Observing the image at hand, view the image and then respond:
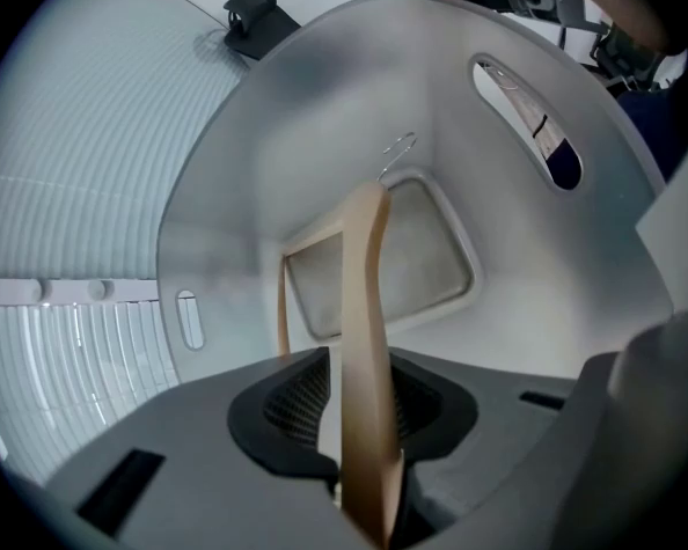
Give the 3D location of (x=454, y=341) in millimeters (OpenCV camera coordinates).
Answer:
(161, 99, 223)

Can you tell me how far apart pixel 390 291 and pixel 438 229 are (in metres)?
0.118

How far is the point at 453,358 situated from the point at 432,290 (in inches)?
4.35

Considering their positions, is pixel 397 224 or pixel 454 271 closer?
pixel 454 271

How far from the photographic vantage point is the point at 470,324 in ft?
0.701

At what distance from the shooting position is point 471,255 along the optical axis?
0.695 ft

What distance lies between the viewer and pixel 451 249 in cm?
22.4

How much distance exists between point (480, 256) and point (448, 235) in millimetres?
54

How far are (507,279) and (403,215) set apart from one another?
0.181 m

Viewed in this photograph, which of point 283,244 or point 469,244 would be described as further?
point 283,244

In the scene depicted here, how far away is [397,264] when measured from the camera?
261 millimetres

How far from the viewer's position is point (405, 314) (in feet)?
0.838

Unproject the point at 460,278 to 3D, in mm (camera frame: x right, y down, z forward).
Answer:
(165, 6, 220)

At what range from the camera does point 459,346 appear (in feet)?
0.722

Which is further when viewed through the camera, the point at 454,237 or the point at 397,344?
the point at 397,344

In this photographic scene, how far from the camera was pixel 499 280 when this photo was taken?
0.195m

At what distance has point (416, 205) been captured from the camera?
0.243 metres
